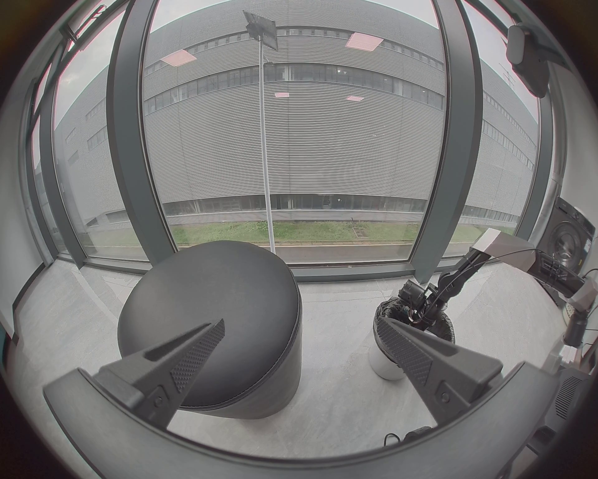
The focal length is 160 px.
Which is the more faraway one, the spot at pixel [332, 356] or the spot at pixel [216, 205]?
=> The spot at pixel [216, 205].
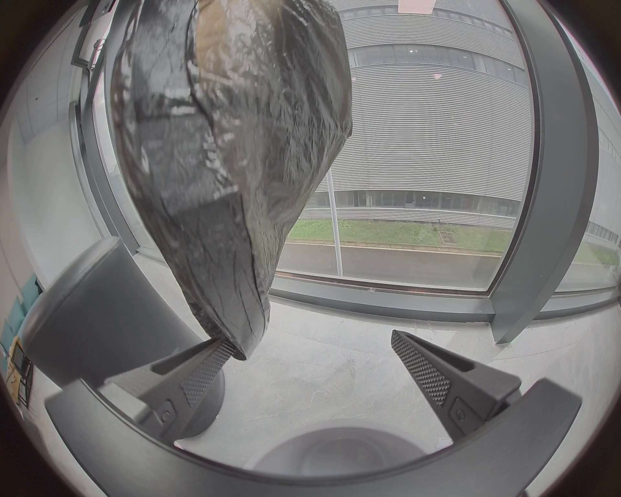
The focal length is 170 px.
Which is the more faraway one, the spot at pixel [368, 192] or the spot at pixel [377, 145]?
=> The spot at pixel [368, 192].
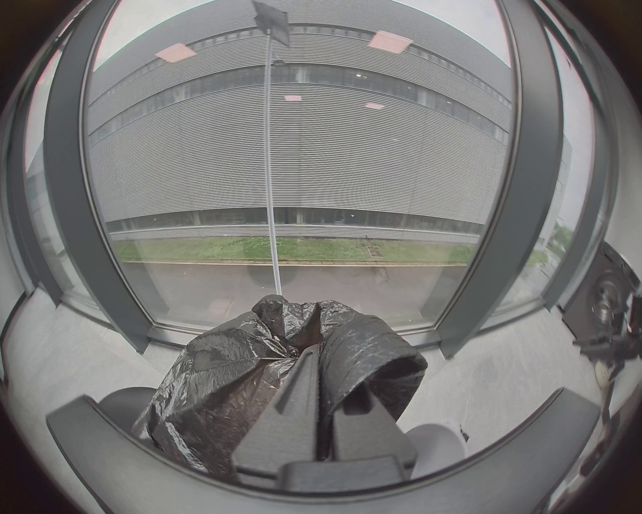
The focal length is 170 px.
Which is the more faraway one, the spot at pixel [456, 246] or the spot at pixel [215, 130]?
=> The spot at pixel [456, 246].
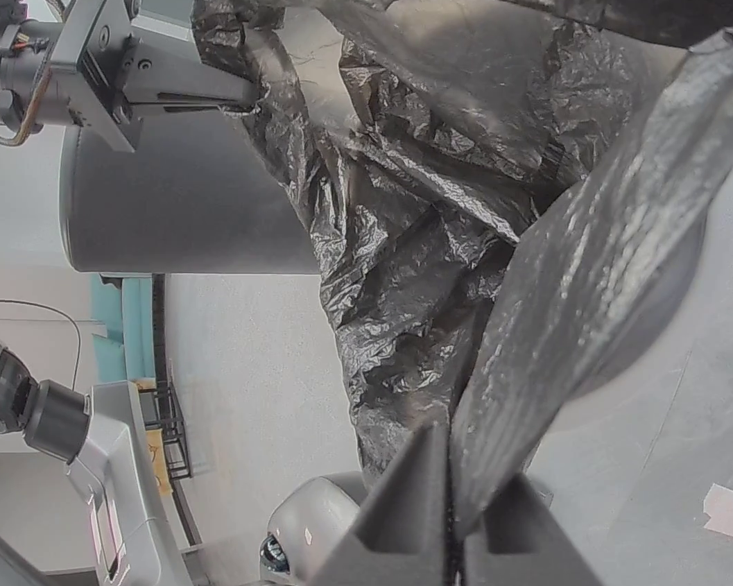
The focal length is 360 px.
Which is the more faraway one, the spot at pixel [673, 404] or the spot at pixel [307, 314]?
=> The spot at pixel [307, 314].
